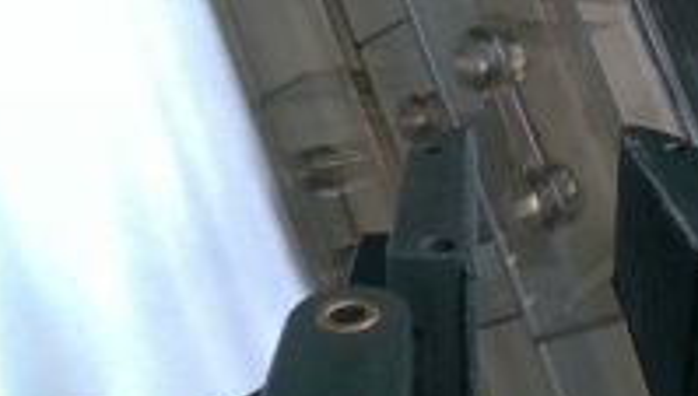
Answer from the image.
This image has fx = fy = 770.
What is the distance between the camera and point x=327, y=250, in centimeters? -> That's 19.0 centimeters.
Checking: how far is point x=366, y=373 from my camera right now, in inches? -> That's 2.4 inches.
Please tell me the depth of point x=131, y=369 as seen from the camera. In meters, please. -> Its depth is about 0.161 meters.
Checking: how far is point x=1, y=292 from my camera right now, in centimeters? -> That's 14.9 centimeters.
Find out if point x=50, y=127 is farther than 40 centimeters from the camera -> no
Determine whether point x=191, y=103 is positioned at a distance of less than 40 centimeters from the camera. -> yes
